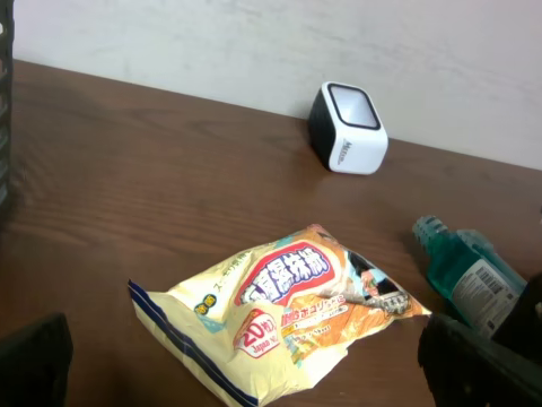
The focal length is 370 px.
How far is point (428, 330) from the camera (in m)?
0.092
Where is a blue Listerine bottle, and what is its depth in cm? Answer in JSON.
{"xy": [470, 275], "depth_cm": 33.6}
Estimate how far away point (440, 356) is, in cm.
8.6
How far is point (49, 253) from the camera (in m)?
0.287
